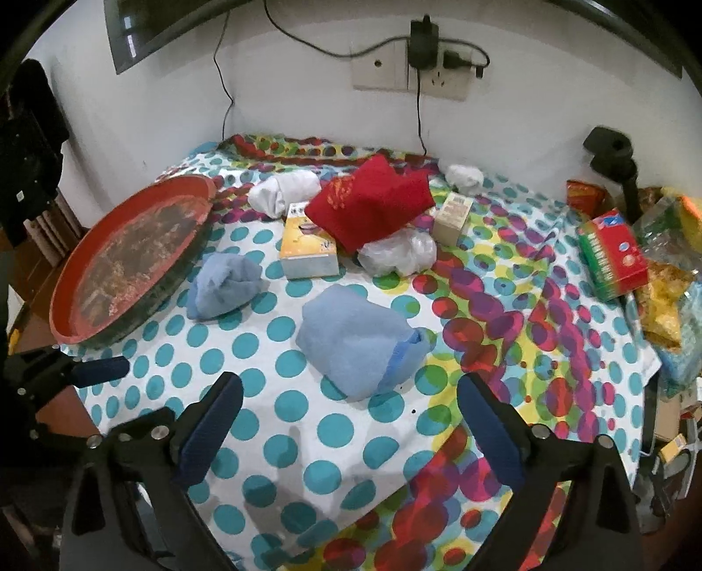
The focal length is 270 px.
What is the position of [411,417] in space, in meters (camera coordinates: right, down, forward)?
(0.042, 0.083, 0.171)

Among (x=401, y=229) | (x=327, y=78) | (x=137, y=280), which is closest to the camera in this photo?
(x=401, y=229)

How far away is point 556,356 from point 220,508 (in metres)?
0.295

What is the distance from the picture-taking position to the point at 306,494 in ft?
0.466

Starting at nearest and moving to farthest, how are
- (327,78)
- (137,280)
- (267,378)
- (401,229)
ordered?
1. (267,378)
2. (401,229)
3. (137,280)
4. (327,78)

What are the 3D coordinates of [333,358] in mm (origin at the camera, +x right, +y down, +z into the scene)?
(-11, 39, 169)

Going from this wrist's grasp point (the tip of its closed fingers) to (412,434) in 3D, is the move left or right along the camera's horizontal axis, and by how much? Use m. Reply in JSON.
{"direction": "right", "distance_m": 0.040}

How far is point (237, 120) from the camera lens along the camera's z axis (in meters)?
0.429

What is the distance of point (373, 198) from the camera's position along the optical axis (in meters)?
0.189

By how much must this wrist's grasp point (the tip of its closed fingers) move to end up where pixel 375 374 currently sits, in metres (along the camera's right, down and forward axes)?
(0.014, 0.010, 0.032)

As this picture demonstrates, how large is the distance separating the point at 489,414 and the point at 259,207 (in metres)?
0.302

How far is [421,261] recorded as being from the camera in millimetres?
225

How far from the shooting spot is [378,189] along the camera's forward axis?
0.190 m

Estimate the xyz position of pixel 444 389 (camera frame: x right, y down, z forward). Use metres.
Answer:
(0.067, 0.066, 0.179)

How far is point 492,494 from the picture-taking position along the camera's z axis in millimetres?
129

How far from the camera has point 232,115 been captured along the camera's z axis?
1.383 feet

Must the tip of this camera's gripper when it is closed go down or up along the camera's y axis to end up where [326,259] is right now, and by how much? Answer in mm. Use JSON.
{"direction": "up", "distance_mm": 70}

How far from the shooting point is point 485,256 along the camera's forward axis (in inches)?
10.09

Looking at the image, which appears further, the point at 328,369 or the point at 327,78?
the point at 327,78

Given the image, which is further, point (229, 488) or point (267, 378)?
point (267, 378)

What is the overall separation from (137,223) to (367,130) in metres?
0.429

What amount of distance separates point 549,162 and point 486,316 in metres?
0.300

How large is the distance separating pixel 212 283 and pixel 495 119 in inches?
16.21

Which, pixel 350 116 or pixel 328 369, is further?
pixel 350 116

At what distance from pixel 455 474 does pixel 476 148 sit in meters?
0.414

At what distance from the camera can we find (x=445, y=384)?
181mm

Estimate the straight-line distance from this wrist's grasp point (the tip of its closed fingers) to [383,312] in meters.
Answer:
0.061
